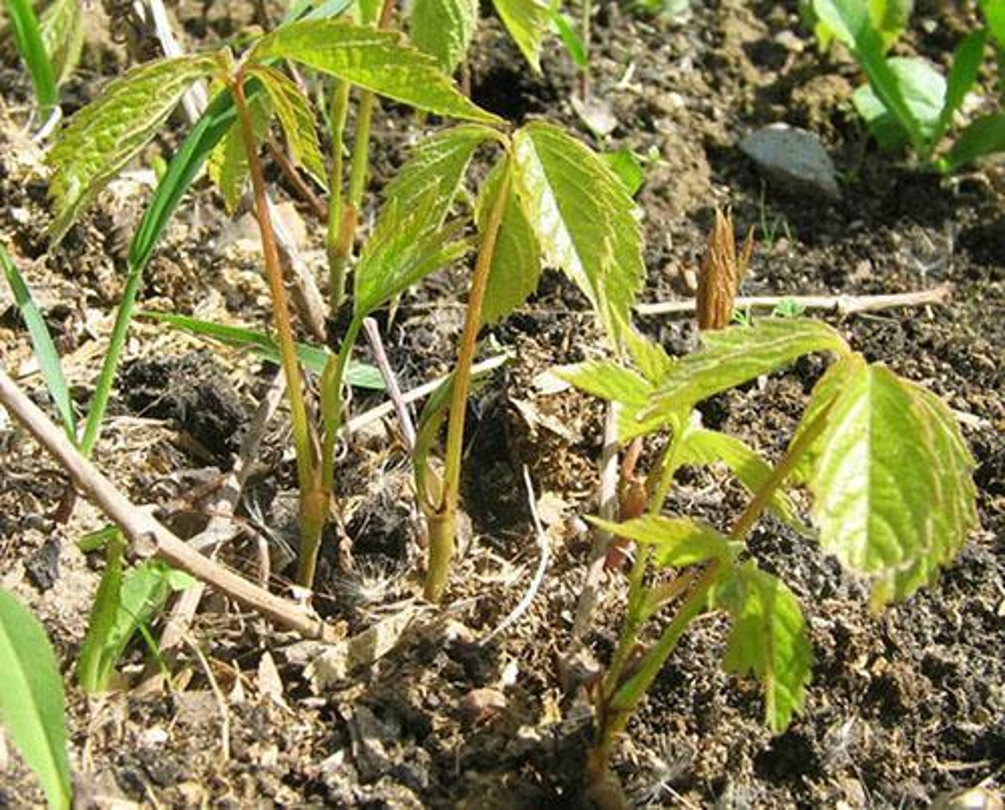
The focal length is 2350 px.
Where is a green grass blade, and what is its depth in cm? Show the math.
Position in the image: (268, 346)
Opposite edges: (141, 312), (382, 380)
Apparent size = √((382 - 141)² + (380 - 312)²) = 250 px
Actual size ≈ 6.2 cm
Distance = focal length × actual size / apparent size = 2350 × 6.2 / 250 = 58.3 cm
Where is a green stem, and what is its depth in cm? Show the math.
Position in the image: (461, 396)
Opposite edges: (433, 601), (505, 159)
Apparent size = √((505 - 433)² + (601 - 159)²) = 448 px
Actual size ≈ 10.6 cm
Distance = focal length × actual size / apparent size = 2350 × 10.6 / 448 = 55.6 cm
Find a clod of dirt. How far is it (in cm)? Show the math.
Position in the image: (187, 398)
Opposite edges: (129, 364), (240, 429)
Apparent size = √((240 - 129)² + (429 - 364)²) = 129 px
Actual size ≈ 3.4 cm
Distance = focal length × actual size / apparent size = 2350 × 3.4 / 129 = 61.9 cm
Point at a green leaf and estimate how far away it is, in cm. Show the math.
Position in the image: (370, 65)
Opposite edges: (274, 31), (501, 121)
Apparent size = √((501 - 274)² + (121 - 31)²) = 244 px
Actual size ≈ 5.1 cm
Distance = focal length × actual size / apparent size = 2350 × 5.1 / 244 = 49.1 cm
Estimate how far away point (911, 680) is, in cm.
58.3
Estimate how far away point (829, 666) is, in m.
0.582
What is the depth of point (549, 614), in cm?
58.4
